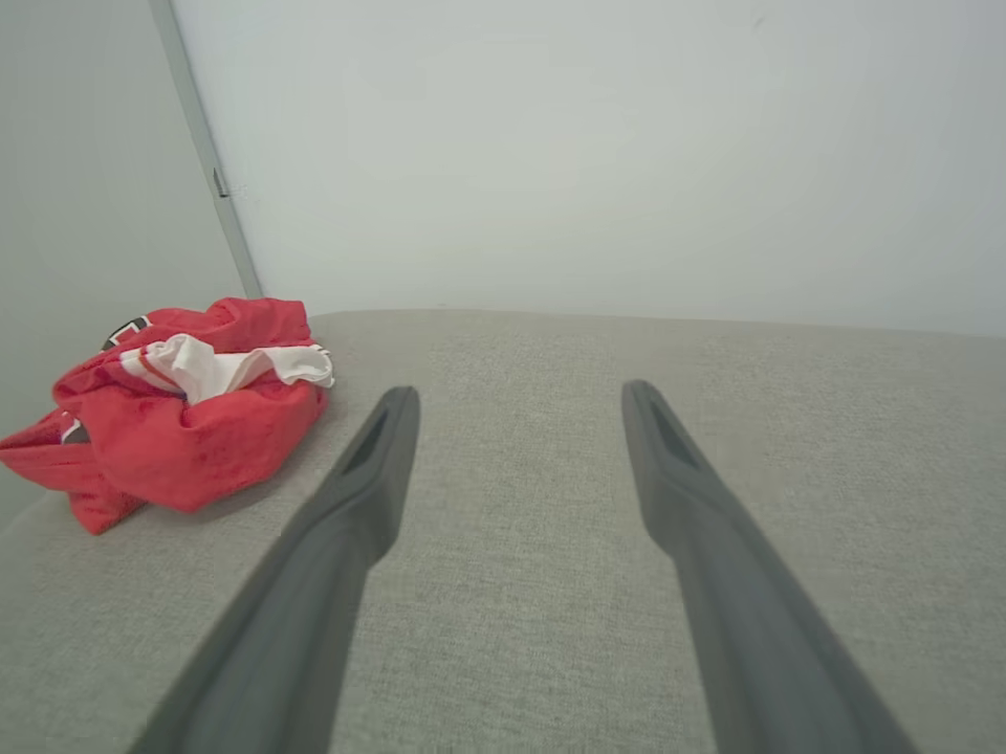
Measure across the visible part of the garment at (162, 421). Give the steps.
Actual size ≈ 20.1 cm
Edges: (44, 487), (313, 338)
Size in pixels = sqrt((313 - 44)^2 + (487 - 338)^2) = 308 px
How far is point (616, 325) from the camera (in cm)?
46.4
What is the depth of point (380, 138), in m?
0.627
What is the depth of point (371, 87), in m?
0.600
